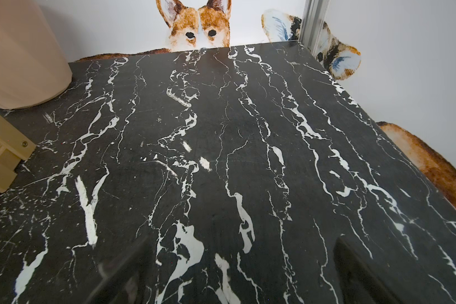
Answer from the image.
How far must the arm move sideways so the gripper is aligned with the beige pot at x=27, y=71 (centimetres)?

left: 28.6 cm

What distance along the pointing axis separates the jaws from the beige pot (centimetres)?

19.2 cm

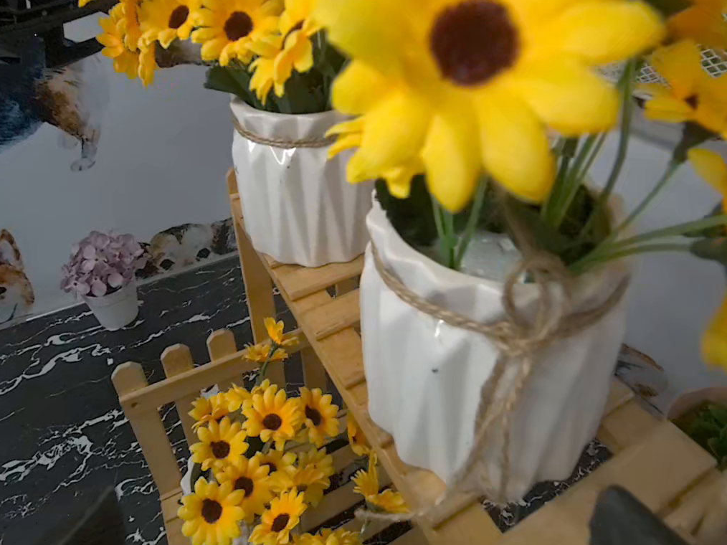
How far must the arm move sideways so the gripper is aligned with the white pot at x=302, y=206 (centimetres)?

left: 3.0 cm

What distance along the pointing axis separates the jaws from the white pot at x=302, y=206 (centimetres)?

16.9 cm

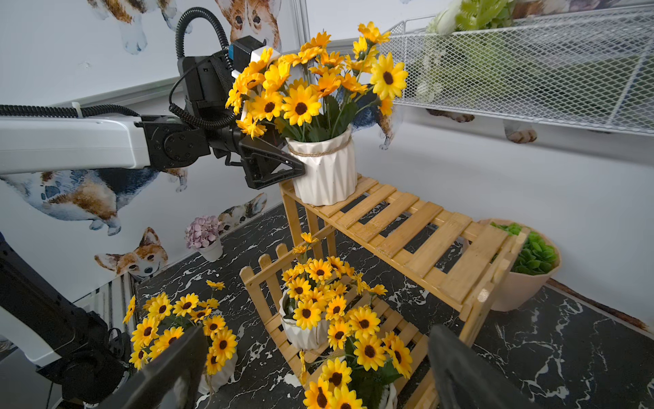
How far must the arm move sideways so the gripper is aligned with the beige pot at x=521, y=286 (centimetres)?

right: 33.2 cm

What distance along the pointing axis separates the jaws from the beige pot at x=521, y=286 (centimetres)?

22.1 cm

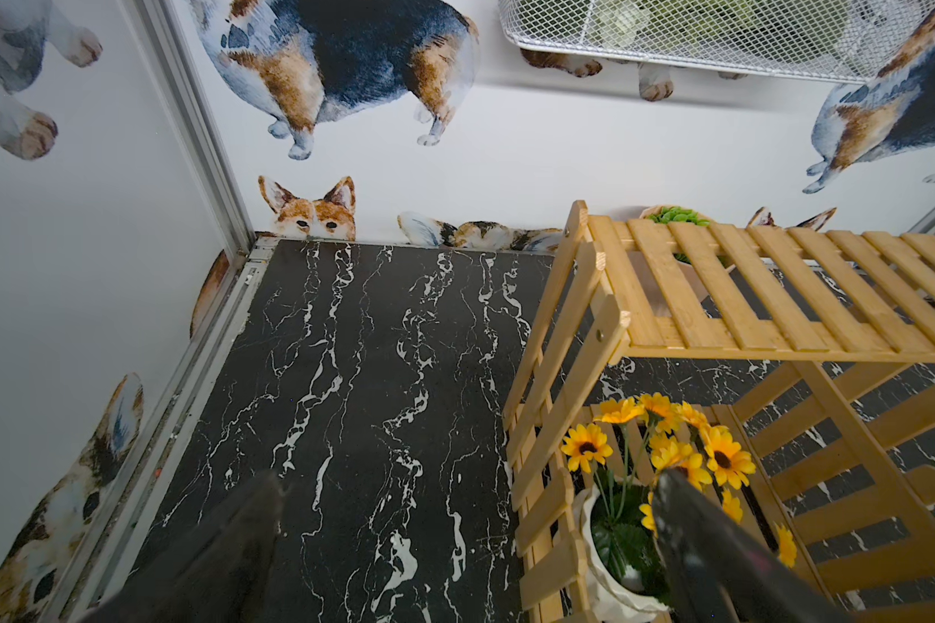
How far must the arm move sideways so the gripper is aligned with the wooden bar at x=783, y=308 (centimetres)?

right: 17.8 cm

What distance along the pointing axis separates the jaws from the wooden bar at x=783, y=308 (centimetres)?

12.1 cm

